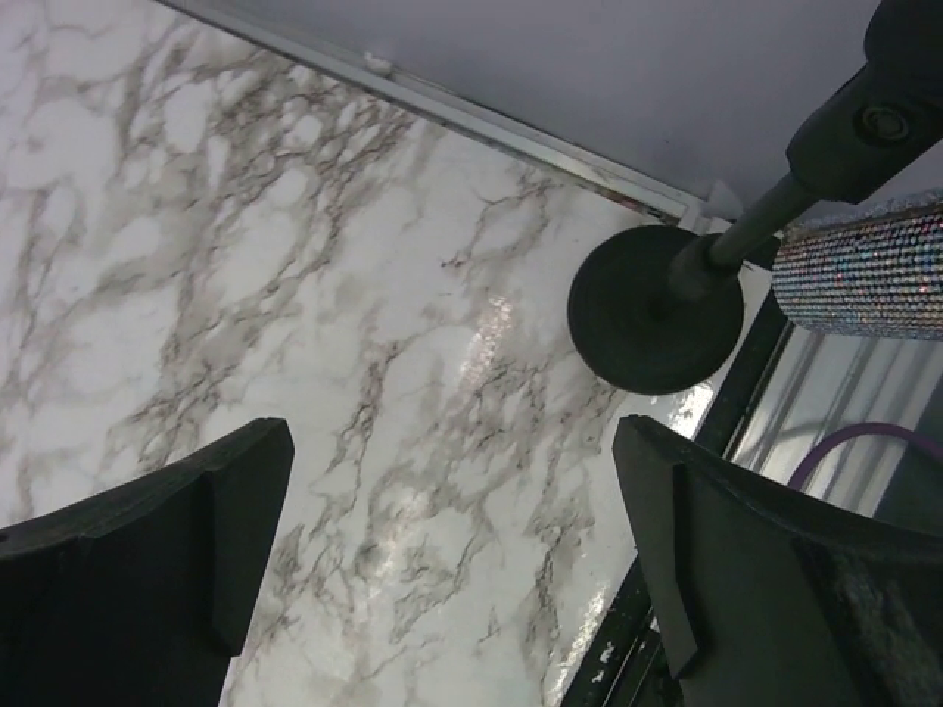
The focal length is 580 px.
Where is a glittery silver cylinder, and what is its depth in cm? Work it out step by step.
Pixel: (865, 276)
Opposite edges: (857, 218), (857, 335)
Apparent span = 335 - 218 = 117 px
Physical span ≈ 3.3 cm
Distance = focal length * physical span / apparent span = 580 * 3.3 / 117 = 16.4 cm
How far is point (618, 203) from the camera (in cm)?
39.3
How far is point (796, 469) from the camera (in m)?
0.356
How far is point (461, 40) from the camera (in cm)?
36.7
